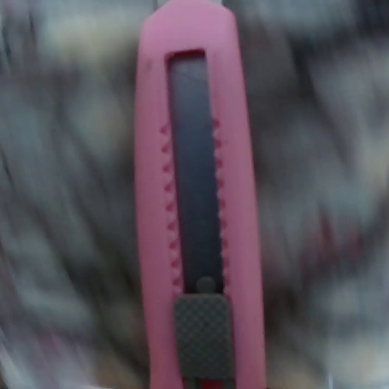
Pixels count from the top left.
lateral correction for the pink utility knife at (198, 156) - 4 mm left
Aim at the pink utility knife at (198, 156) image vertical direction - Up
